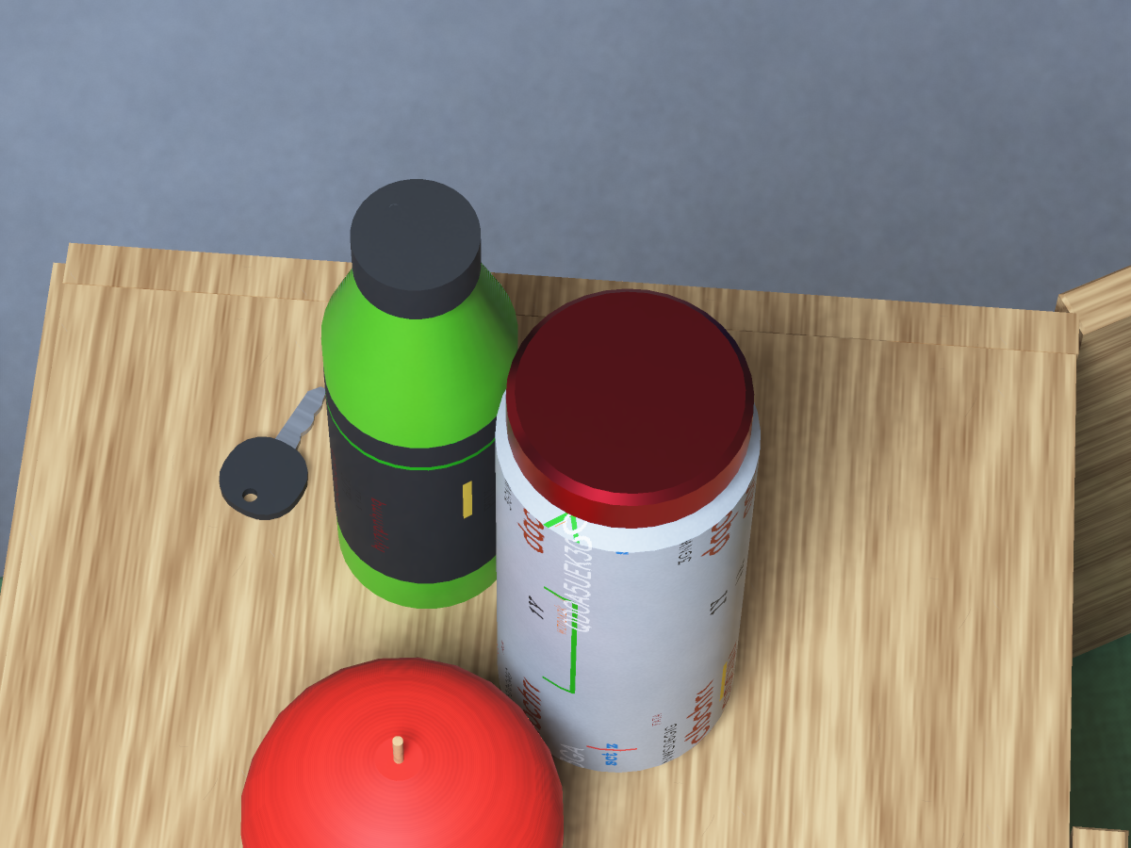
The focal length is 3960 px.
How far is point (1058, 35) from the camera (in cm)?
228.3
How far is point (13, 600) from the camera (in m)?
1.027
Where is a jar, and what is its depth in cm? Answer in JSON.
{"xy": [623, 526], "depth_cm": 88.5}
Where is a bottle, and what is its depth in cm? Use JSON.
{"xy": [417, 397], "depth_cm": 93.2}
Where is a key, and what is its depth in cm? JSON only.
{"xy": [271, 465], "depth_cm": 104.3}
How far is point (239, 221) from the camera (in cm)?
221.7
